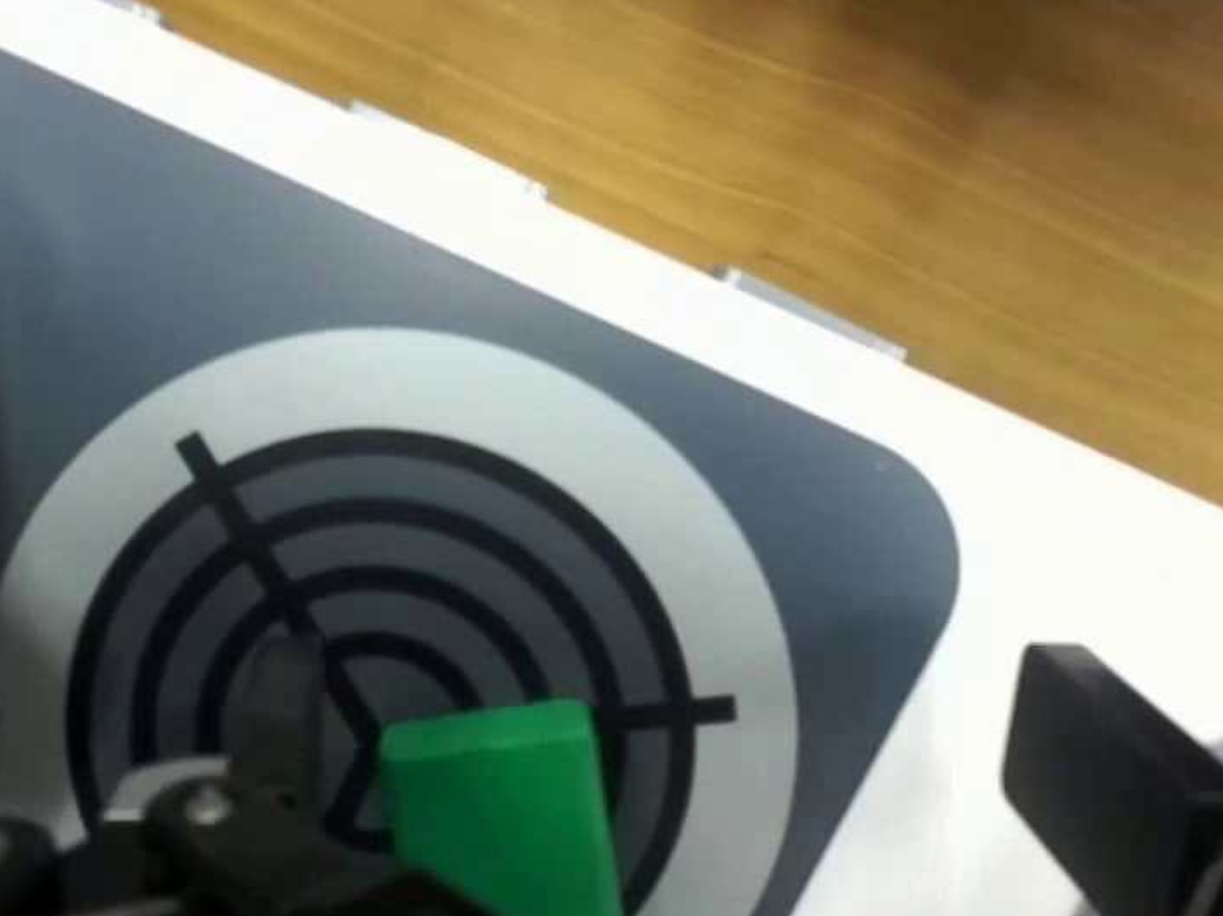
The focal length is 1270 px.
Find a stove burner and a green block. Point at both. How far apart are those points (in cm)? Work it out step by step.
Stove burner: at (409, 497), depth ~ 17.8 cm
Green block: at (494, 797), depth ~ 16.7 cm
Gap across the image ~ 4.1 cm
Depth gap = 17.8 - 16.7 = 1.1 cm
Distance = sqrt(gap across the image**2 + depth gap**2) = sqrt(4.1**2 + 1.1**2) = 4.2 cm
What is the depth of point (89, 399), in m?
0.179
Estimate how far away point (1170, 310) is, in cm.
66.6
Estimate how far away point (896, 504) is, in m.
0.173
